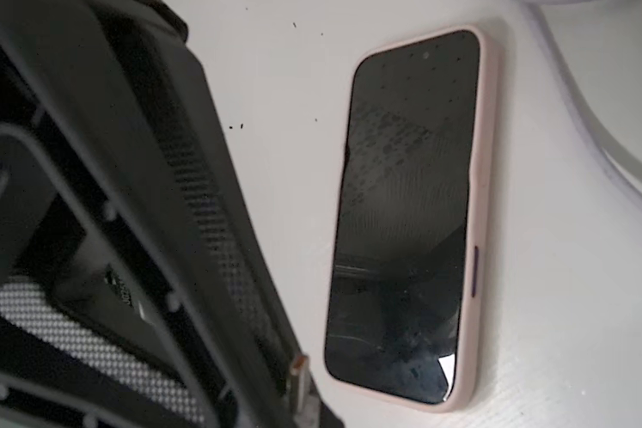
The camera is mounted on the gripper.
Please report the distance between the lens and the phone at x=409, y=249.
I'd estimate 25.4 centimeters.

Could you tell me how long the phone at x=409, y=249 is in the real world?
That's around 15.5 centimeters.

